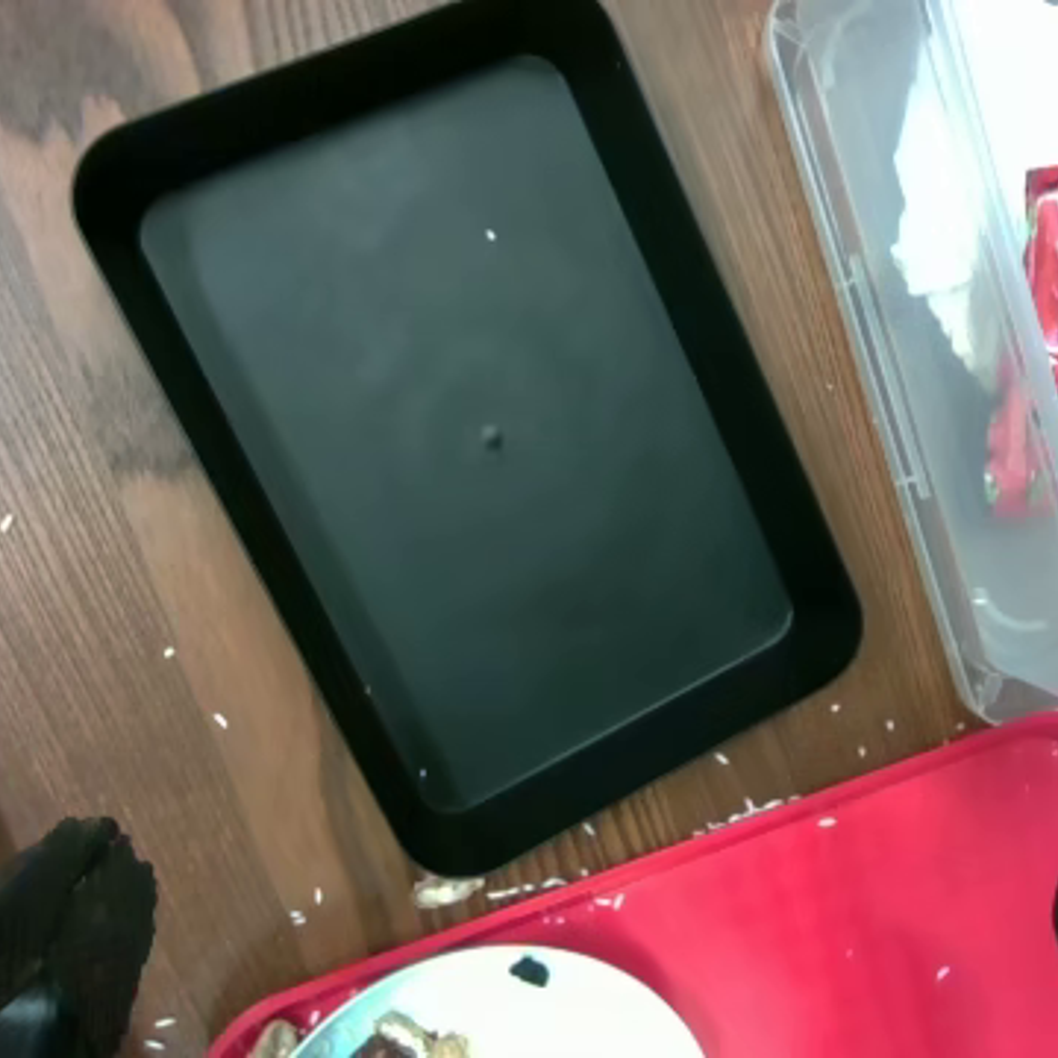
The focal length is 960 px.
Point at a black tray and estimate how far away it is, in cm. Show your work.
Location: (389, 230)
Endpoints: (311, 59), (666, 768)
Span in the image = sqrt((666 - 311)**2 + (768 - 59)**2) = 793 px
Actual span ~ 28.1 cm
Distance = focal length * actual span / span in the image = 960 * 28.1 / 793 = 34.0 cm
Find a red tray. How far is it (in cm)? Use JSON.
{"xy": [833, 927], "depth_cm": 40.1}
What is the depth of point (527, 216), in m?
0.356
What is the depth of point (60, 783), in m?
0.330
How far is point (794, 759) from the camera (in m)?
0.395
